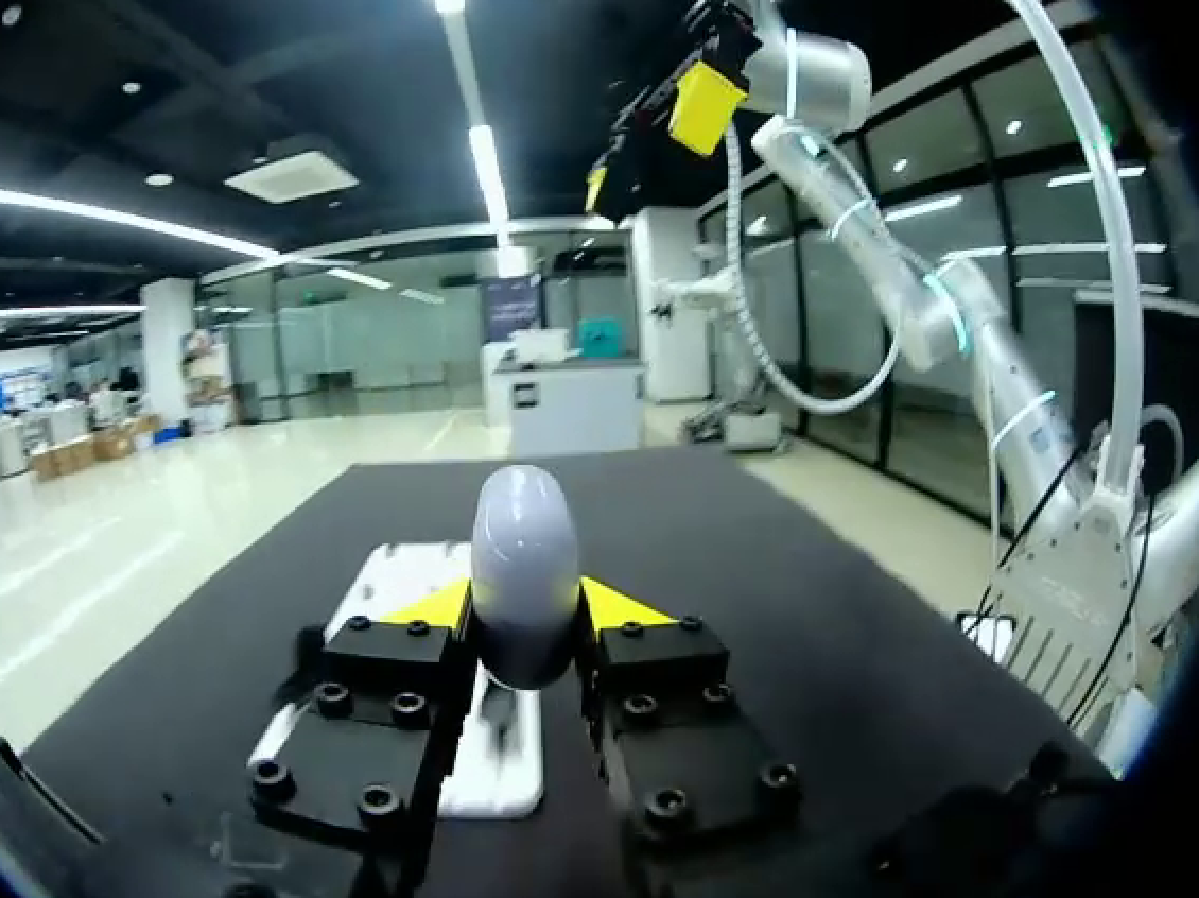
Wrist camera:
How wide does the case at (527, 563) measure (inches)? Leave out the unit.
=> 1.0
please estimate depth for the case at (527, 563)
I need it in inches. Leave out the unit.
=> 3.9
